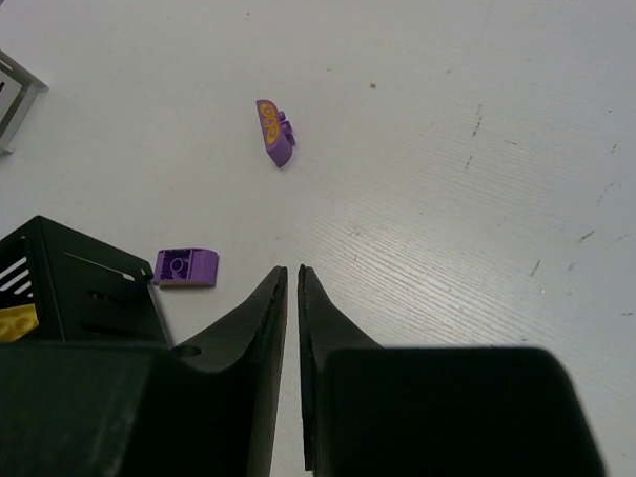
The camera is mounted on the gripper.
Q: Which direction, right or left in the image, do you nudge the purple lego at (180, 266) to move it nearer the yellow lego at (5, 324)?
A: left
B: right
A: A
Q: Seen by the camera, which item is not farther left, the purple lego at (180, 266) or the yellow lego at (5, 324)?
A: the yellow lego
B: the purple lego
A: B
